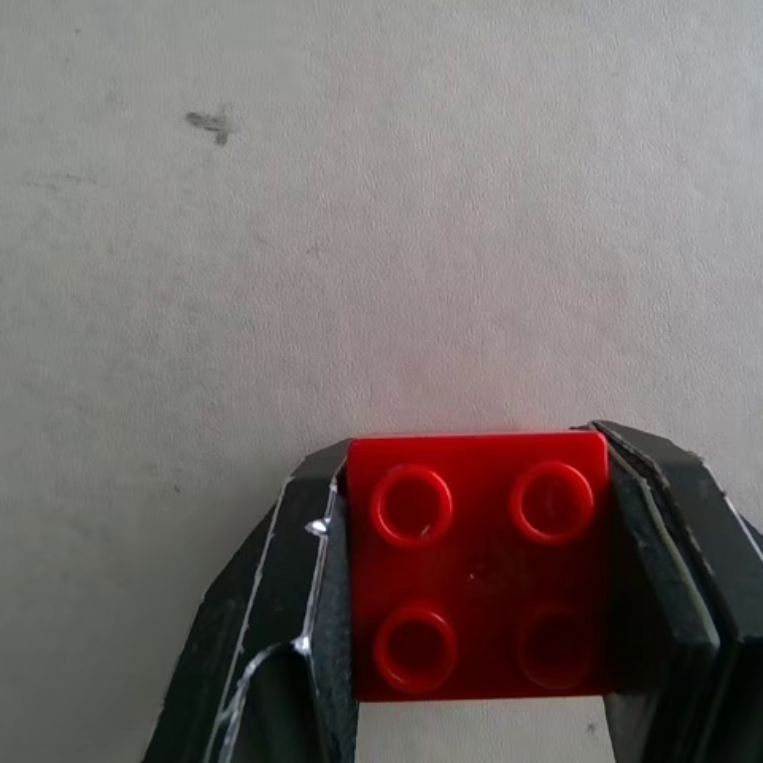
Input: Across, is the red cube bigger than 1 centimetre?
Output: yes
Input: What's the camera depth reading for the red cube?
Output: Depth: 7.5 centimetres.
